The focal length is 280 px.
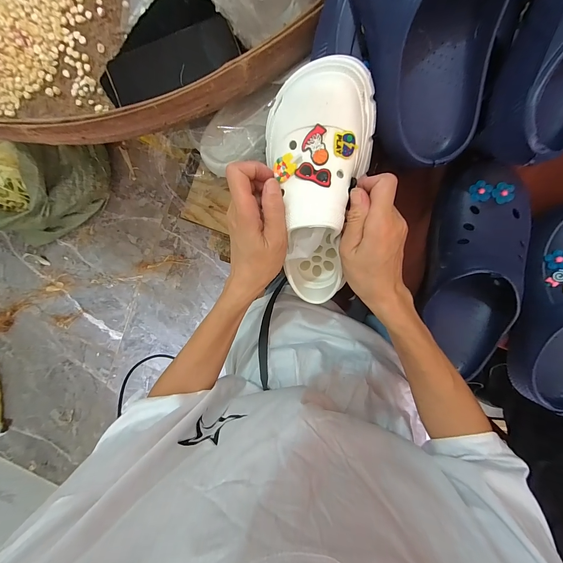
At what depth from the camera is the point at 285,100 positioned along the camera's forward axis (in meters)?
0.24

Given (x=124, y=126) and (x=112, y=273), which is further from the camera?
(x=112, y=273)

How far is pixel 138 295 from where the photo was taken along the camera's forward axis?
118.8cm

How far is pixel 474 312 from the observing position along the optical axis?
0.38 meters

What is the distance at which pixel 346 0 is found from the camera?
0.892ft

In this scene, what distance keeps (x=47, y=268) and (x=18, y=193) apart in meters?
0.36

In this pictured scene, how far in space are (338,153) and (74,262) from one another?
54.43 inches

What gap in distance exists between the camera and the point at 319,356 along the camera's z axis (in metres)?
0.45

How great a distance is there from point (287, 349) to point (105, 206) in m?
1.13

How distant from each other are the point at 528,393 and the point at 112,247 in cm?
134.9

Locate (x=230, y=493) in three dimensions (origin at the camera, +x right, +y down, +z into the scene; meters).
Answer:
(-0.036, 0.153, 0.205)

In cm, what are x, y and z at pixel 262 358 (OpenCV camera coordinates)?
(-3.0, 12.0, 43.9)

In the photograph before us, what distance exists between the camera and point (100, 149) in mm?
1061

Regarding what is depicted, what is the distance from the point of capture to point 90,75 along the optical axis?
420 mm

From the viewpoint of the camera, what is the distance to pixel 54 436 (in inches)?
50.96

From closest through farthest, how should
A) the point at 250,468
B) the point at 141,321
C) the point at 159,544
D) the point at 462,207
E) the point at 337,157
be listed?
the point at 159,544 < the point at 250,468 < the point at 337,157 < the point at 462,207 < the point at 141,321

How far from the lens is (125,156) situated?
45.91 inches

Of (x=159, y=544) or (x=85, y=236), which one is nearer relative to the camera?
(x=159, y=544)

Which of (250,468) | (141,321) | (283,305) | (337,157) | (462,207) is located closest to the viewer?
(250,468)

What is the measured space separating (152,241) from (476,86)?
117.8 centimetres

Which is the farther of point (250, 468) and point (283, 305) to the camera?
point (283, 305)

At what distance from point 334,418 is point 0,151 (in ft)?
4.19

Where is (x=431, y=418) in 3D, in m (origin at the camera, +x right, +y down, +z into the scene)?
(0.168, 0.153, 0.314)
